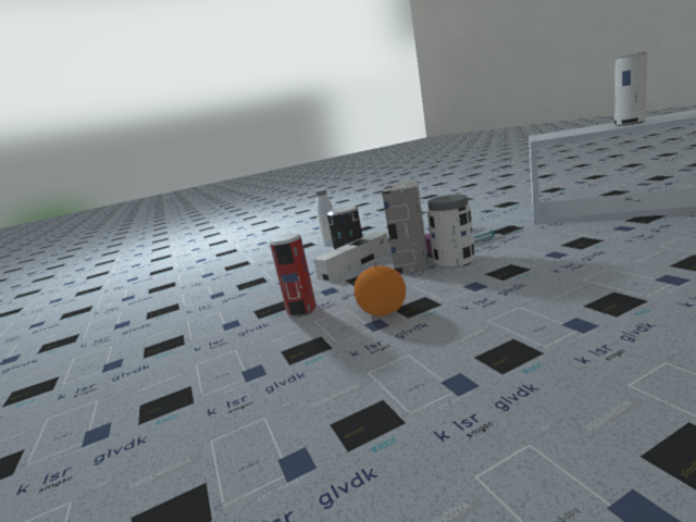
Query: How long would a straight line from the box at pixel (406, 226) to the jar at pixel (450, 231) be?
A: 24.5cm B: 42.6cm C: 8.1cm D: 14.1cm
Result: C
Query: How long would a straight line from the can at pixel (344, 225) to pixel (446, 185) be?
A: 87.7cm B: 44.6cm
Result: A
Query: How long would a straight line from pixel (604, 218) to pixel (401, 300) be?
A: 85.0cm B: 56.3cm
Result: B
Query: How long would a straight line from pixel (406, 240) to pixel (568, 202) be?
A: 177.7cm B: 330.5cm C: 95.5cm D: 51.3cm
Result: D
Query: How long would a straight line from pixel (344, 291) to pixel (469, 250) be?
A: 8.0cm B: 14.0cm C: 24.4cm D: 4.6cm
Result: C
